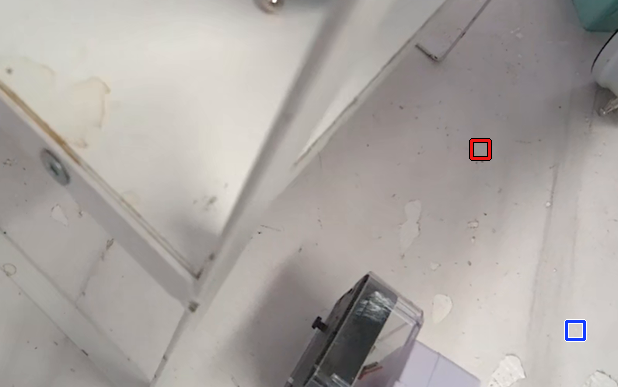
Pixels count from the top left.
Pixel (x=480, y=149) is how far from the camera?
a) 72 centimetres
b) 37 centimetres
b
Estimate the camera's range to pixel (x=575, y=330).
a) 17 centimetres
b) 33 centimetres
b
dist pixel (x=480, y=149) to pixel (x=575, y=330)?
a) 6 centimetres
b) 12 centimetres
b
